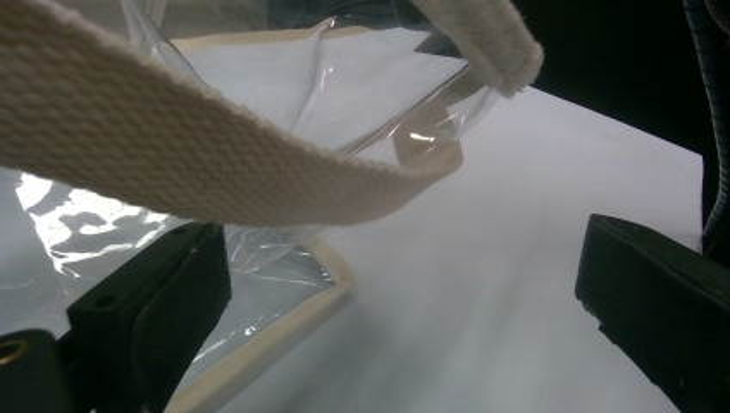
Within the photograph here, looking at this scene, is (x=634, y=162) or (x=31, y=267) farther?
(x=634, y=162)

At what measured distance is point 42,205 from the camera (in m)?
0.19

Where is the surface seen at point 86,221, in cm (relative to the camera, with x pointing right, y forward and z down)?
(-14.1, 18.9, 0.8)

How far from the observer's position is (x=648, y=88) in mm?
550

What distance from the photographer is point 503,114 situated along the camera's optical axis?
0.45m

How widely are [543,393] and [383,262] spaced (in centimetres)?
9.8

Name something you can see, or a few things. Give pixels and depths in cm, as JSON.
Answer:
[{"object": "strap", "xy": [197, 155], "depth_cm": 5.4}]

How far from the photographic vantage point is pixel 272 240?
0.650 feet

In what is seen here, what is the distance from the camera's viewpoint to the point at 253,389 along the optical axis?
5.57 inches

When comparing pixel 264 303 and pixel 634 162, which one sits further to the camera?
pixel 634 162

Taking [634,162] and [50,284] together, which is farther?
[634,162]

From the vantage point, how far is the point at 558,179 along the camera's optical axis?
34.2cm

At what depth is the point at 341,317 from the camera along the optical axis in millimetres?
176

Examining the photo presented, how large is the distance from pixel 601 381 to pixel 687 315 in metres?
0.14

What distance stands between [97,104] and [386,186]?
0.181 ft

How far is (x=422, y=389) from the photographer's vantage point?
15.5cm

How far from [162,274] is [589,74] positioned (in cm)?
69.0

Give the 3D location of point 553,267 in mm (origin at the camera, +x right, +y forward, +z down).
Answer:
(122, 238, 40)
